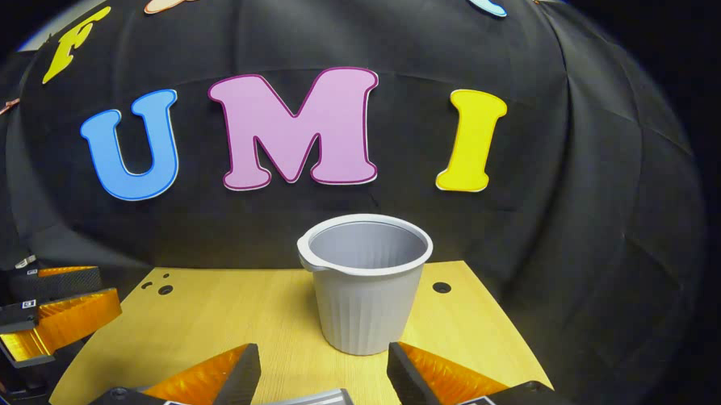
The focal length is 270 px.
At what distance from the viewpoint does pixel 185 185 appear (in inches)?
21.66

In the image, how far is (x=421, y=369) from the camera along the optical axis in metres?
0.099

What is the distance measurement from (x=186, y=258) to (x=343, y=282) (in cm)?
59.4

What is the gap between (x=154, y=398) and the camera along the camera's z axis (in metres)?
0.043

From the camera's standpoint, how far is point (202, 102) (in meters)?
0.471

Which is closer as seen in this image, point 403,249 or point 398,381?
point 398,381

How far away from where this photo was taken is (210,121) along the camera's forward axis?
1.633 ft

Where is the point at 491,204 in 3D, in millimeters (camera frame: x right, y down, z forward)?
(389, -7, 698)

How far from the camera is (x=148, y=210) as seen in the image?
0.553m

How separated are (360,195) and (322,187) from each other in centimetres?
9.7

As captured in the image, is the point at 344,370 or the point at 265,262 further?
the point at 265,262

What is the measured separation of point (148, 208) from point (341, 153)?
566 mm

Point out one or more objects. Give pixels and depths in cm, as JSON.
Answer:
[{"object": "tabletop", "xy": [187, 321], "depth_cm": 46.4}]

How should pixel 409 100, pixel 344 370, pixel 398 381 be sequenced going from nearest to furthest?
1. pixel 398 381
2. pixel 344 370
3. pixel 409 100

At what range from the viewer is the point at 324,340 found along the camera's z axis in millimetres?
464

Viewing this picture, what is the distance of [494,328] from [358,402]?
36.0 cm

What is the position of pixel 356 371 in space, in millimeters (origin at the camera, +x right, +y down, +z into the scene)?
(6, 350, 383)

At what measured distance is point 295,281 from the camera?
2.220 ft
